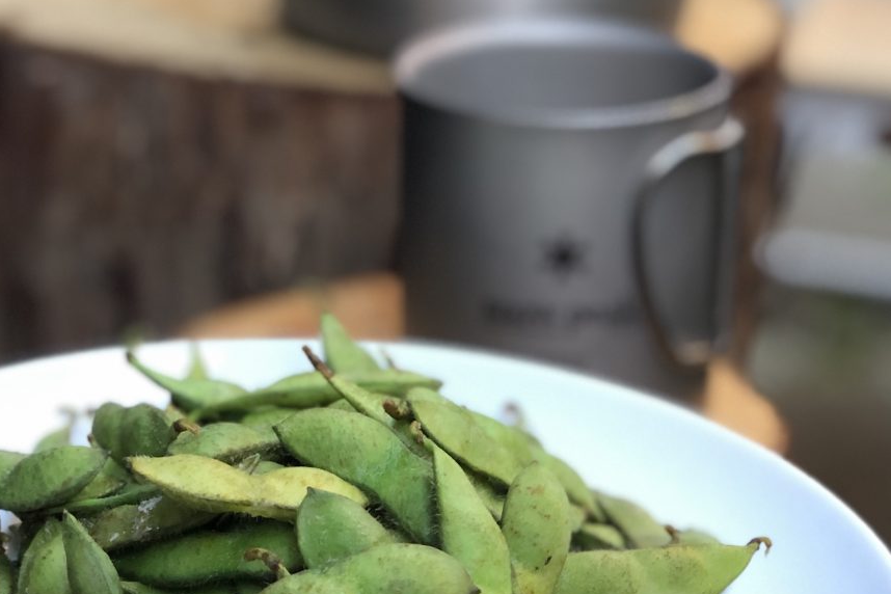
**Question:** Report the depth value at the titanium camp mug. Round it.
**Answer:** Approximately 58 centimetres.

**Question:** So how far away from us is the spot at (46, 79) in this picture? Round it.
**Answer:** Approximately 82 centimetres.

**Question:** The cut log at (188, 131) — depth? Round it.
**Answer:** Approximately 81 centimetres.

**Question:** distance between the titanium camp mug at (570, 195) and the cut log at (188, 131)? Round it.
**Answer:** Approximately 25 centimetres.

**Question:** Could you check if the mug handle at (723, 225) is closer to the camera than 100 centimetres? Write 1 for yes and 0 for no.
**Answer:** 1

